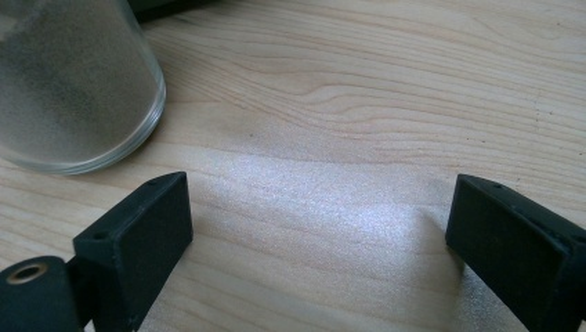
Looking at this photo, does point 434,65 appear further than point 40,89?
Yes

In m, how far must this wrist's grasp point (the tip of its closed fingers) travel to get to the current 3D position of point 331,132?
0.05

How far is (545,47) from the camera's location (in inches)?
3.15

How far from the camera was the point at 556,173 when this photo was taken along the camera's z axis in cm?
6.3

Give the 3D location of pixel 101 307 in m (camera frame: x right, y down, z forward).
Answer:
(-0.021, 0.016, 0.033)

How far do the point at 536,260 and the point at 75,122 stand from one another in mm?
68

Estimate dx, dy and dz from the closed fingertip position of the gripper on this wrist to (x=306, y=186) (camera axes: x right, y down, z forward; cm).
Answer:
(-0.6, -0.2, -5.2)

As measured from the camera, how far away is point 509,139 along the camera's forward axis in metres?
0.07

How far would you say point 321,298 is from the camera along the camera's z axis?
0.168ft

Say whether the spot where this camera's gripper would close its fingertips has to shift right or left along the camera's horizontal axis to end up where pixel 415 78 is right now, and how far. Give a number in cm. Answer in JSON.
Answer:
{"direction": "right", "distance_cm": 2.2}

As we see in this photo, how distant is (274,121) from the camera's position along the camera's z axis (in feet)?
0.22

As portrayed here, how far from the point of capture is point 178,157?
6.4 cm

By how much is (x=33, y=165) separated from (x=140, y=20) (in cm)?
5.0

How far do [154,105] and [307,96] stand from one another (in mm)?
34

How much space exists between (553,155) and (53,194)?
0.10 m

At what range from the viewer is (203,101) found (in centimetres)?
7.0

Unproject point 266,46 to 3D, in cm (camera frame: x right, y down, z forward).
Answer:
(-0.7, -3.1, 7.9)

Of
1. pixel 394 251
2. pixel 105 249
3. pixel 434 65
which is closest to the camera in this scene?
pixel 105 249

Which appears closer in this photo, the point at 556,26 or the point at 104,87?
the point at 104,87

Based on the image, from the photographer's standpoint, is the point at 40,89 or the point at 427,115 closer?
the point at 40,89

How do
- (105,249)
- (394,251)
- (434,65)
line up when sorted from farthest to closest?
1. (434,65)
2. (394,251)
3. (105,249)

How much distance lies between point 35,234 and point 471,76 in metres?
0.10

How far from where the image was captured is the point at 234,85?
73mm

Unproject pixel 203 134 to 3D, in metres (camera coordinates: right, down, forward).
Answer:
(-0.019, -0.007, 0.066)

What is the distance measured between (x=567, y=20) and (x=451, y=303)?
8.9 cm

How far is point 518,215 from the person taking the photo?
0.04m
